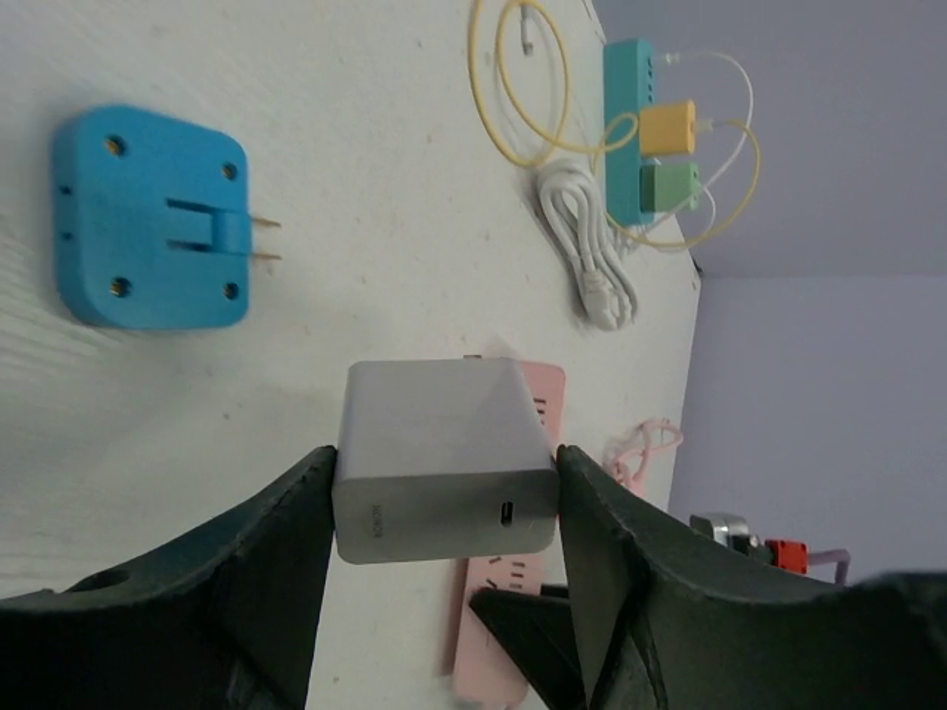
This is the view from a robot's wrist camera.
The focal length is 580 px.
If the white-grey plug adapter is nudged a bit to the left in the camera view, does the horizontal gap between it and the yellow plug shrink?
no
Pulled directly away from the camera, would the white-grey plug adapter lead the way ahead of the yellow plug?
no
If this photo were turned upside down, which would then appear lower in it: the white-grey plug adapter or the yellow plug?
the yellow plug
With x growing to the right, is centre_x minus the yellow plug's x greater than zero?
no
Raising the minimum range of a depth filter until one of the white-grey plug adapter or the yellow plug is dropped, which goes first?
the white-grey plug adapter
